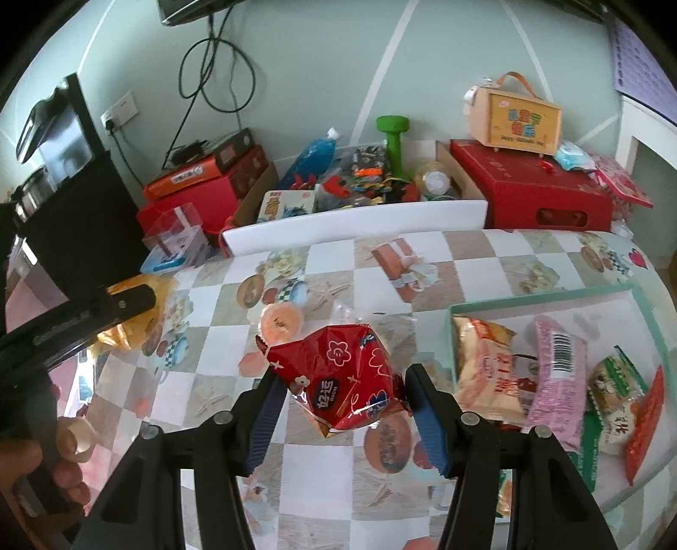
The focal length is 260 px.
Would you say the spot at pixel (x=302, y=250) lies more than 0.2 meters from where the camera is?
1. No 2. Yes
2.
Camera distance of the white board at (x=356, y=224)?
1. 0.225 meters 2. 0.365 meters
2.
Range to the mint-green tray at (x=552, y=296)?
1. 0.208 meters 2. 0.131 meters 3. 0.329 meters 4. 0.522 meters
1.
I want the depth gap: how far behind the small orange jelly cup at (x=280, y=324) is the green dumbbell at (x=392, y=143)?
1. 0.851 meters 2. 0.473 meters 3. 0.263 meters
3.
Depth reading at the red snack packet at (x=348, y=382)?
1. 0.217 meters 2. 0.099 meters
2.
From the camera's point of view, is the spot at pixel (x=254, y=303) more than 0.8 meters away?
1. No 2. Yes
1.
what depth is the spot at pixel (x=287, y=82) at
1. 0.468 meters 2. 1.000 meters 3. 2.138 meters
1.
